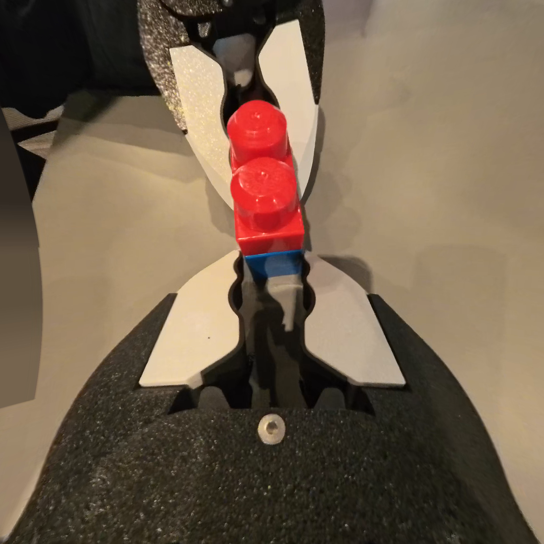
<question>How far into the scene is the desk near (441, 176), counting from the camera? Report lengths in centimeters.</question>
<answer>17.7 cm</answer>
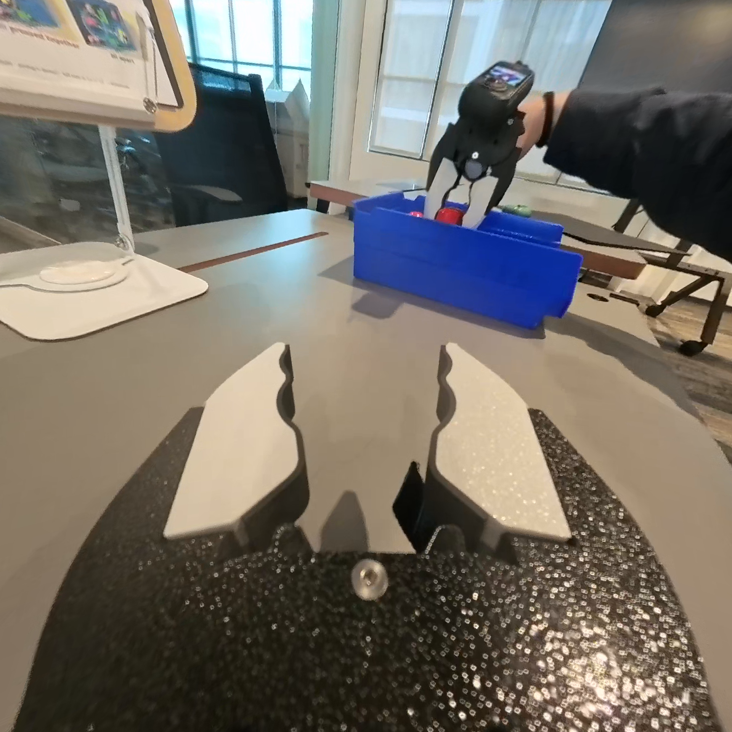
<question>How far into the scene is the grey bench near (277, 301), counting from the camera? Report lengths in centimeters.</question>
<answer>36.9 cm</answer>
